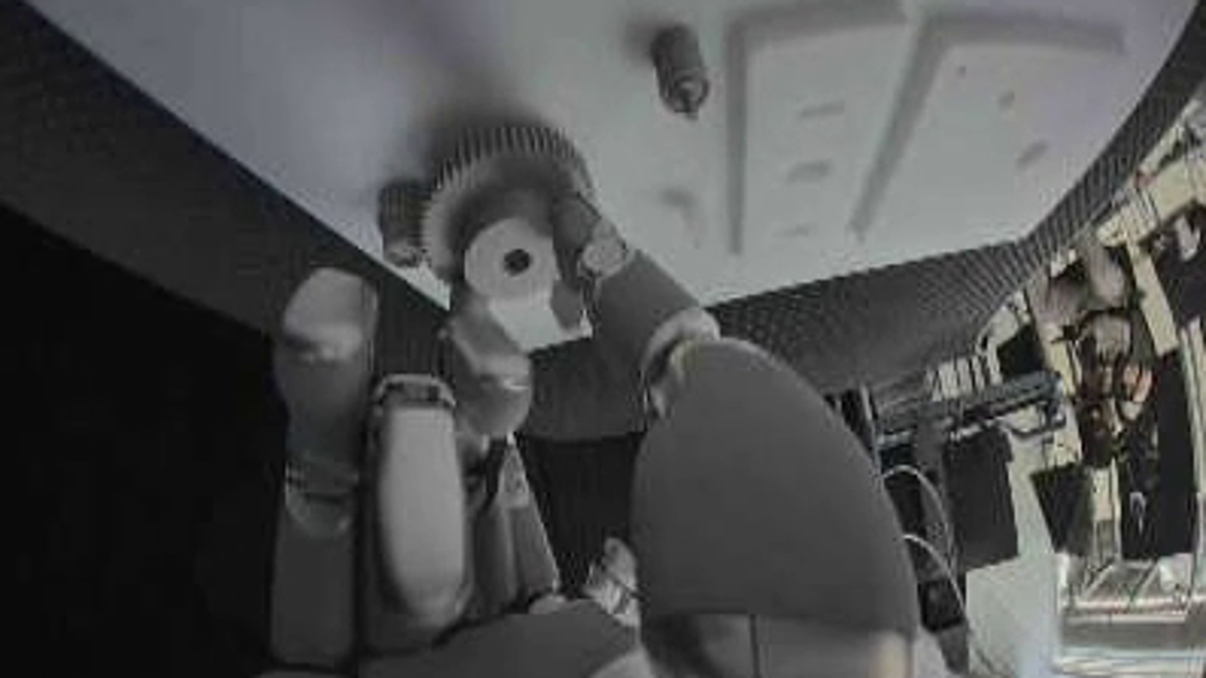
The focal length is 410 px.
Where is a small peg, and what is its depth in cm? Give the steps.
Location: (672, 62)
Opposite edges: (668, 24), (691, 116)
Size in pixels = √((691 - 668)² + (116 - 24)²) = 95 px
Physical size ≈ 2.3 cm
Distance from the camera = focal length × physical size / size in pixels = 410 × 2.3 / 95 = 9.9 cm
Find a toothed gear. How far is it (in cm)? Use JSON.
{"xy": [496, 202], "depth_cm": 12.2}
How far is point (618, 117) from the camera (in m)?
0.121
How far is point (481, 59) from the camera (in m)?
0.099
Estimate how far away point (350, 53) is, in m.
0.089
